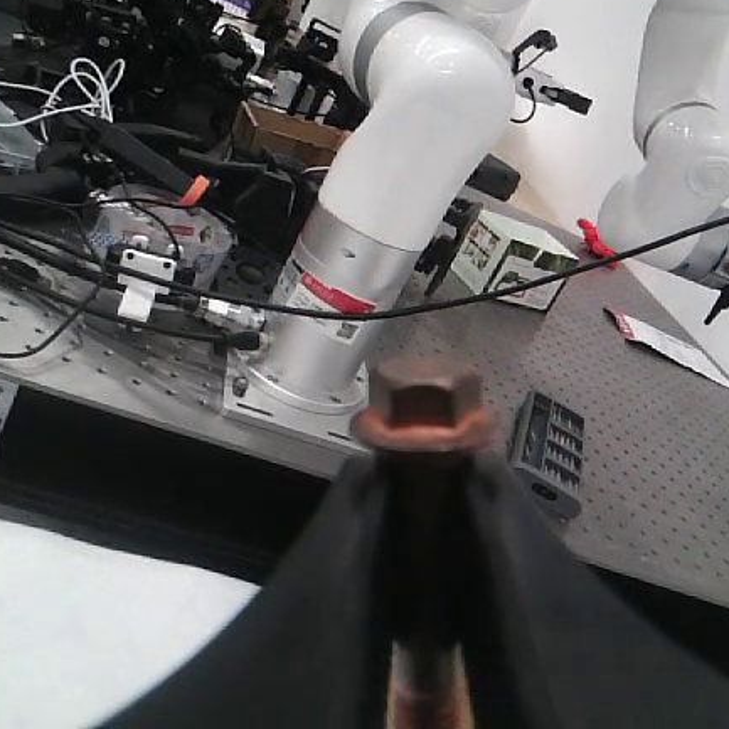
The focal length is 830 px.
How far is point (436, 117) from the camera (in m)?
0.585
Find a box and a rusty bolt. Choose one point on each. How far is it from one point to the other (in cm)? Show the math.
Box: pixel (505, 253), depth ≈ 112.4 cm
Rusty bolt: pixel (423, 408), depth ≈ 11.0 cm
Offset across the image ≈ 14.2 cm
Depth offset = 112.4 - 11.0 = 101.4 cm
Straight-line distance = sqrt(offset across the image^2 + depth offset^2) = sqrt(14.2^2 + 101.4^2) = 102.4 cm
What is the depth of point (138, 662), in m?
0.471
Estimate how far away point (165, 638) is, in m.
0.492
